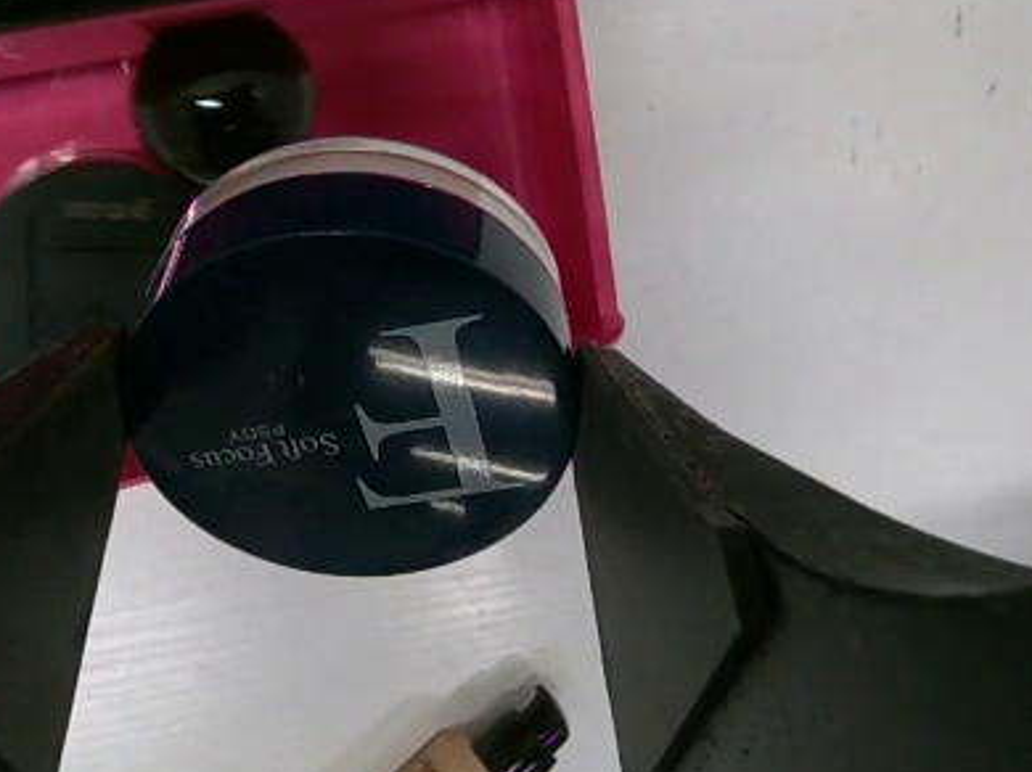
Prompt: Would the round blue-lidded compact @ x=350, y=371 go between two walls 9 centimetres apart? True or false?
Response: True

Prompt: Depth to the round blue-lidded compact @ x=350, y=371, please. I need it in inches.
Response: 5.3 inches

